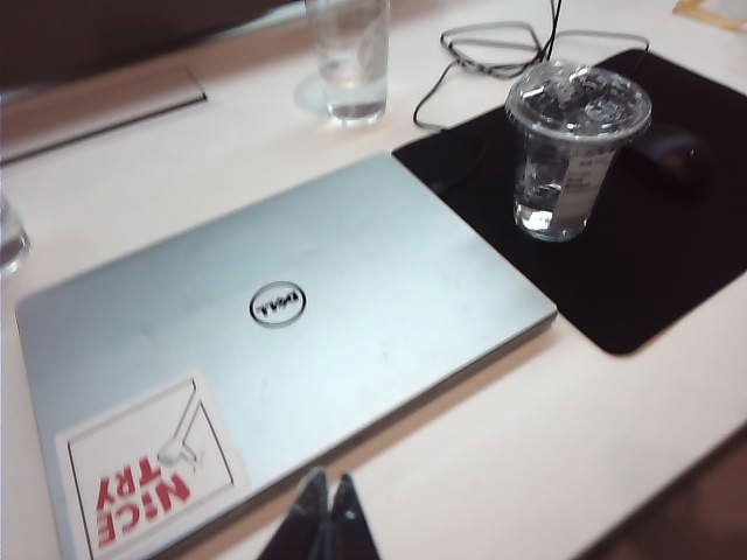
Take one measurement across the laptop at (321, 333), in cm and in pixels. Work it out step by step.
True size: about 32.3 cm
Endpoints: (42, 448), (502, 259)
Apparent size = sqrt((502 - 42)^2 + (448 - 259)^2) = 497 px
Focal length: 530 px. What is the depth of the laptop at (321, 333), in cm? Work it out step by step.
Distance from the camera = focal length * true size / apparent size = 530 * 32.3 / 497 = 34.4 cm
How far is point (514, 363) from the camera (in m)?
0.36
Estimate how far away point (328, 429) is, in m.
0.31
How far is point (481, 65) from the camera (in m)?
0.62
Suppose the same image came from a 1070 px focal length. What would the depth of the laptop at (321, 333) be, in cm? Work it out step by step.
Distance from the camera = focal length * true size / apparent size = 1070 * 32.3 / 497 = 69.5 cm
